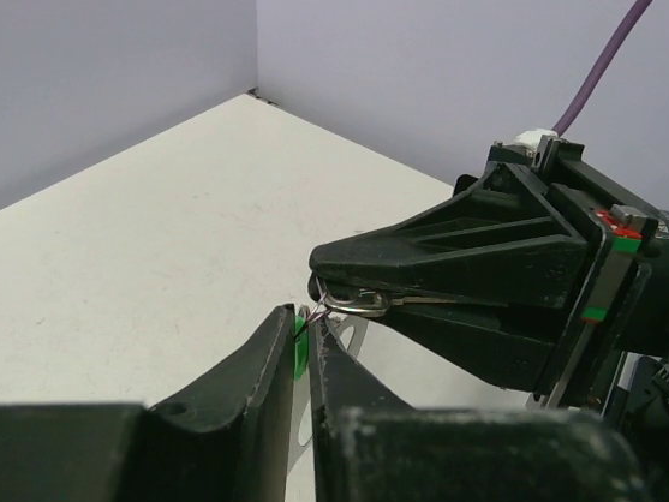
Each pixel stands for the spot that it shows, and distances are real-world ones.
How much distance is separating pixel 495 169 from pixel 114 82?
2.097 ft

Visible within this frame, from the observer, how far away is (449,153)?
2.495 feet

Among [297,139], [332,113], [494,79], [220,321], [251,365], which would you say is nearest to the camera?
[251,365]

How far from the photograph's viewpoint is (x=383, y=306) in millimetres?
151

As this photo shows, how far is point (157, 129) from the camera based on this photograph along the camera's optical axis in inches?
30.76

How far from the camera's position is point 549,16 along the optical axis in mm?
586

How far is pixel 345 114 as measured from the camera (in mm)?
844

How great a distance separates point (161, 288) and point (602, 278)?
0.483 meters

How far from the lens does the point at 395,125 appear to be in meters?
0.794

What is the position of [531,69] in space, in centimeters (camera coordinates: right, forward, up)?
(25.7, 62.8, 23.7)

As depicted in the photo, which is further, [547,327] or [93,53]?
[93,53]

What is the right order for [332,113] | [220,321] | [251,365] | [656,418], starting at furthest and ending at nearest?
[332,113] > [220,321] > [656,418] > [251,365]

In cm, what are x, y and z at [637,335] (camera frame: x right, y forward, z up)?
(10.9, 17.2, -3.1)

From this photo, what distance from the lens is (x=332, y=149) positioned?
0.776 meters

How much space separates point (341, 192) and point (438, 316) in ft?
1.813

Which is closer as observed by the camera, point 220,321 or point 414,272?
point 414,272

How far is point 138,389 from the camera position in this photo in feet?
1.451

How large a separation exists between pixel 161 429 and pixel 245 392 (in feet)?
0.142

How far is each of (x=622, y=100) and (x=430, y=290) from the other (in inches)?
22.76

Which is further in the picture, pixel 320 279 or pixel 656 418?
pixel 656 418

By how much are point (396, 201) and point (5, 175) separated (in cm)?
53.4

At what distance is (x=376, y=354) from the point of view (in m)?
0.497

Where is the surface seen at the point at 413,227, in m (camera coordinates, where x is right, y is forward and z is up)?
(0.029, 0.176, 0.009)
